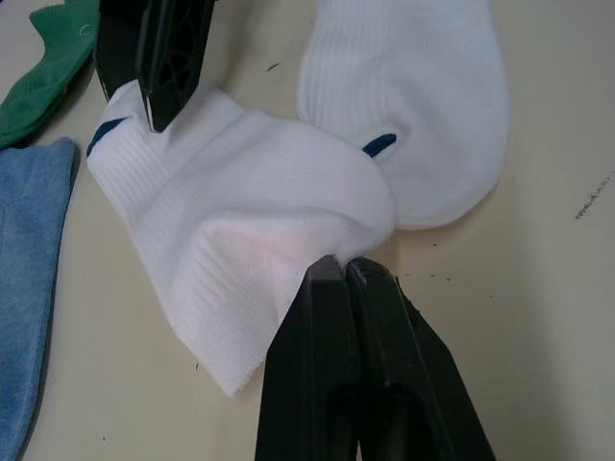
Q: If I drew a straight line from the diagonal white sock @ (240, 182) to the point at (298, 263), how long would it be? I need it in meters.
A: 0.043 meters.
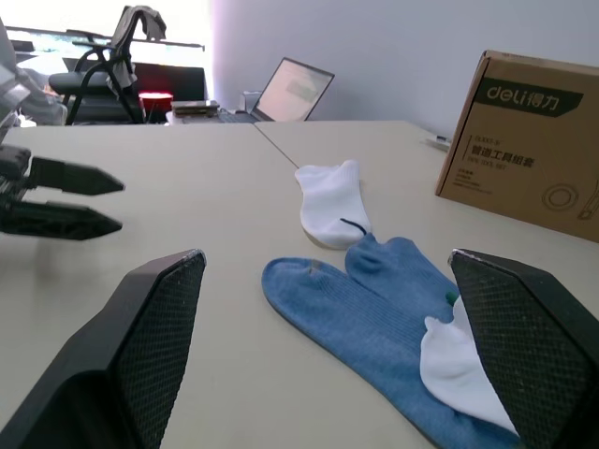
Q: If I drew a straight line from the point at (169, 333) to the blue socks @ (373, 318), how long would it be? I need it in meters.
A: 0.237 meters.
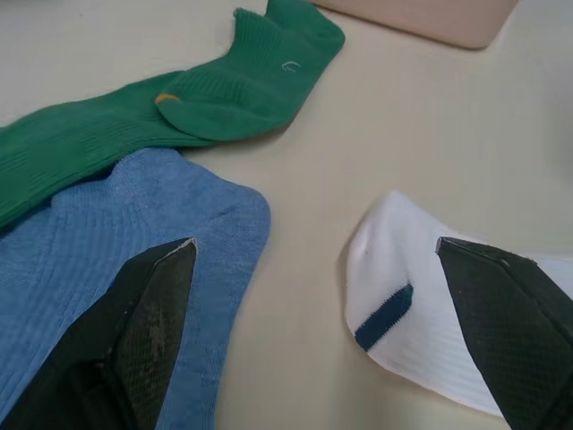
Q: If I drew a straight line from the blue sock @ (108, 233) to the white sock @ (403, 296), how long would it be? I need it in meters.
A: 0.125 meters.
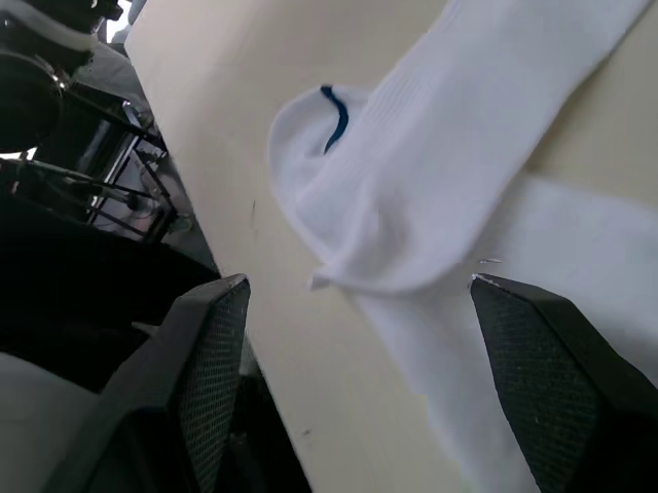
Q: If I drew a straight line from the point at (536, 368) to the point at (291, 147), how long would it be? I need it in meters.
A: 0.188 meters.
